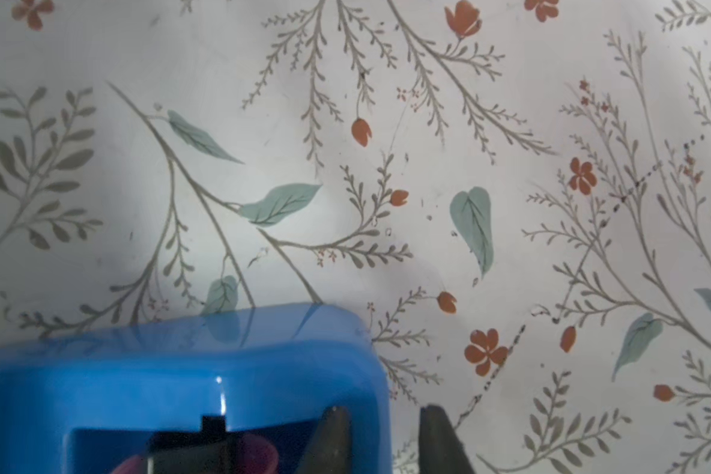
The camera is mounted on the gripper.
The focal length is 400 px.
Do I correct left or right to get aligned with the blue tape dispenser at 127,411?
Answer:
Left.
